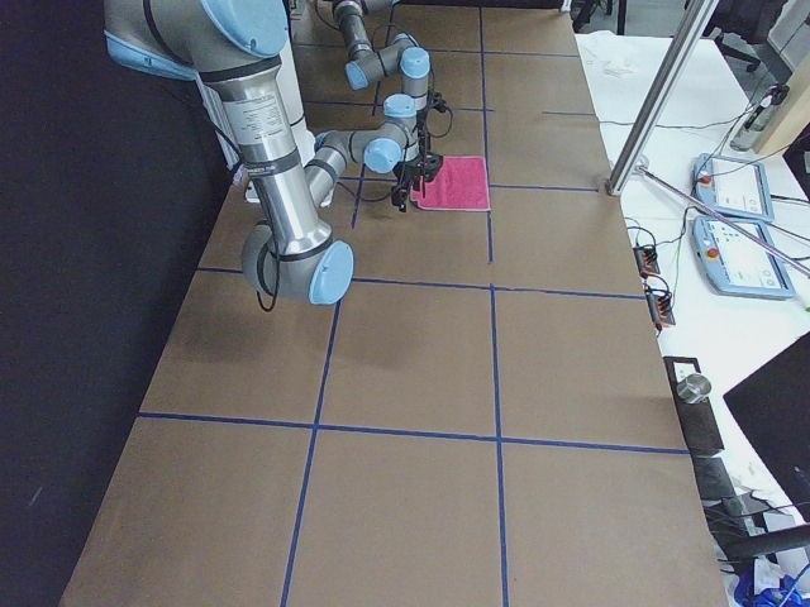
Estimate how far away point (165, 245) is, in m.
1.271
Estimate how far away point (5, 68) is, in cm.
70.1
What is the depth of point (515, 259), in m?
1.291
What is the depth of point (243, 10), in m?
0.572
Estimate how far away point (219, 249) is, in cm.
130.6
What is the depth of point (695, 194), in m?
1.566
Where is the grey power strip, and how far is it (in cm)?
(747, 134), 167.0 cm
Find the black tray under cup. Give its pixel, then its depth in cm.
(701, 430), 105.5 cm
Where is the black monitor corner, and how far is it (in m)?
(771, 405), 0.890 m
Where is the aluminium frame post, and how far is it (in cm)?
(692, 20), 102.4 cm
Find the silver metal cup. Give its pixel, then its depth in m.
(694, 387), 1.083 m
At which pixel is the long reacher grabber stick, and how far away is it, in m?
(766, 247), 1.410 m
